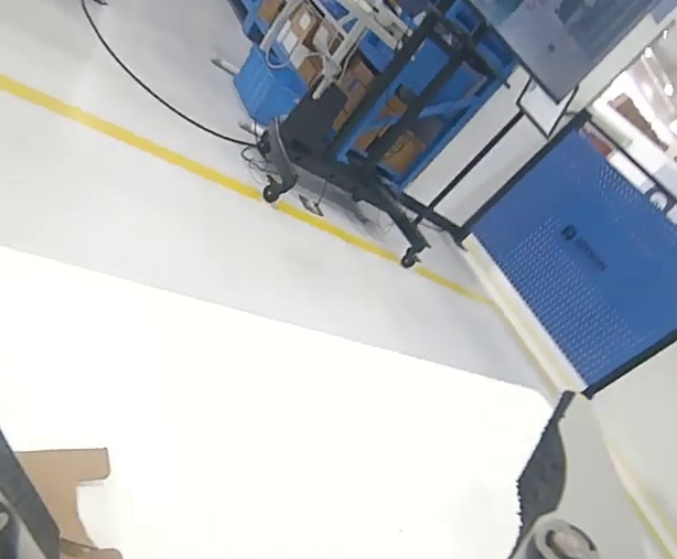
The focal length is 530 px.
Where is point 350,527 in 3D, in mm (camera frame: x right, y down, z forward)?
(11, 192, 390)

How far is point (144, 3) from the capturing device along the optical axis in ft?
10.696

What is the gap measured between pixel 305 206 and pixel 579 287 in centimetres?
190.3

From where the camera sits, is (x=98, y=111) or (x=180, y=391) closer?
(x=180, y=391)

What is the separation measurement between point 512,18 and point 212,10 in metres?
2.567

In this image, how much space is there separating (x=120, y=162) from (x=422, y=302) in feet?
5.311

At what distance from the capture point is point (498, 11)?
2.422m

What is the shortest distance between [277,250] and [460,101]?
177.0 cm

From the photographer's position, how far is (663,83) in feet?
16.487

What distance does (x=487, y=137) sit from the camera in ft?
11.441

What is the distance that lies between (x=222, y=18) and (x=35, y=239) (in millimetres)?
3576

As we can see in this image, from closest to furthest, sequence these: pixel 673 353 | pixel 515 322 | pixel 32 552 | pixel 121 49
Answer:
pixel 32 552
pixel 121 49
pixel 673 353
pixel 515 322

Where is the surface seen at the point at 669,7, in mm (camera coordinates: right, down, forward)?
(1814, -1484, 3266)

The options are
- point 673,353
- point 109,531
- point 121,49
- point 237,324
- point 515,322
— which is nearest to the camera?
point 109,531

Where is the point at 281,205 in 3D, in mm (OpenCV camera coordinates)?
(-256, -325, 2431)

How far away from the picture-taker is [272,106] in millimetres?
2985

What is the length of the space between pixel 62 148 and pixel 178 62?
1.487m

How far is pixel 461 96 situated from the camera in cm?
326.6

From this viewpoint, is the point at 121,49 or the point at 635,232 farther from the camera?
the point at 635,232

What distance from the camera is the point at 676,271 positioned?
3.108 metres

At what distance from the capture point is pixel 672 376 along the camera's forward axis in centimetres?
294.1

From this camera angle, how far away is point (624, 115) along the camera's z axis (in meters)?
4.591

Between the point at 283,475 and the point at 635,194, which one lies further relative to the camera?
the point at 635,194
